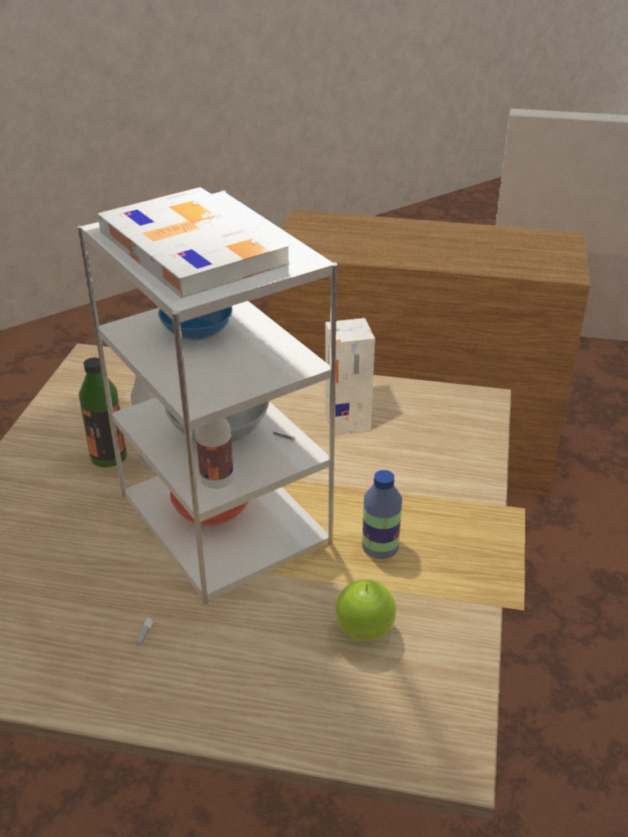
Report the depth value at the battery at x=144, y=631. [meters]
Around 1.25 metres.
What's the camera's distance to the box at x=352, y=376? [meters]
I'd estimate 1.56 metres.
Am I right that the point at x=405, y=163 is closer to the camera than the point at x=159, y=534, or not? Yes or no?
no
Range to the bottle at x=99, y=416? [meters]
The depth is 1.49 metres.
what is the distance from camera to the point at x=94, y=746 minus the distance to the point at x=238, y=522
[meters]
Roughly -0.28 metres.
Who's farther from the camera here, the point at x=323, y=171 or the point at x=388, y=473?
My answer is the point at x=323, y=171.
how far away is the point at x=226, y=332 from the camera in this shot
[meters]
I'd say 1.29 metres.
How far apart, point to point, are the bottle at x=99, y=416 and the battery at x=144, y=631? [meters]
Close to 0.40 metres.
